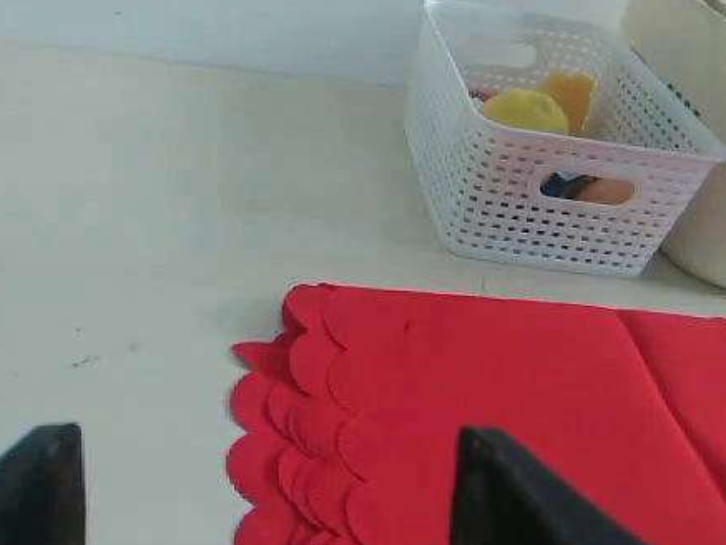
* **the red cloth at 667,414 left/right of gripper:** right
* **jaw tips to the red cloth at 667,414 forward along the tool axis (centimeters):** 24.2
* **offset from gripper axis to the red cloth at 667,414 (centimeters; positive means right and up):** [18.8, -13.2]
